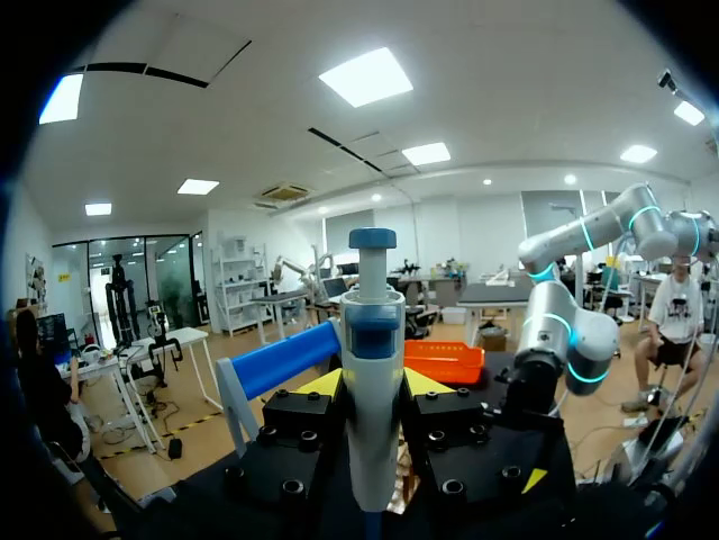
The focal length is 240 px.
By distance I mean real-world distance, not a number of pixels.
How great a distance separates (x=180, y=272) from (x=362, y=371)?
6.30 meters

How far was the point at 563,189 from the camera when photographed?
3.81m

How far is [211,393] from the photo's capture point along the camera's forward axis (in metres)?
1.85

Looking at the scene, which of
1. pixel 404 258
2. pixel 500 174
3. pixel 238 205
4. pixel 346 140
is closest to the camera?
pixel 346 140

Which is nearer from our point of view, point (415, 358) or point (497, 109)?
point (415, 358)

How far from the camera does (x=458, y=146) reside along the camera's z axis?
108.29 inches

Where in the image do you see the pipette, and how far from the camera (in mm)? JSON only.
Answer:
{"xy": [371, 372], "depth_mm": 79}

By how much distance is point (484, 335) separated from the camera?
2299mm

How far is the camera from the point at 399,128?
2321 millimetres

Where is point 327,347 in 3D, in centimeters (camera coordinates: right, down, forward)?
(-9.2, 13.9, 48.7)

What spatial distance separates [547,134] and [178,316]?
25.371 ft

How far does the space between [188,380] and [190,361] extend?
0.71 m

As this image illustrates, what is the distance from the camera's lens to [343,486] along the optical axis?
0.32 meters

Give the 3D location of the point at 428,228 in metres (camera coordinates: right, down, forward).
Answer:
(1.330, -1.210, 5.312)

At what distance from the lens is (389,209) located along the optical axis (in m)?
5.73

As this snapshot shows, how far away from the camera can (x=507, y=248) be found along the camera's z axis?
4.63 m

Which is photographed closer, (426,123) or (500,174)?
(426,123)
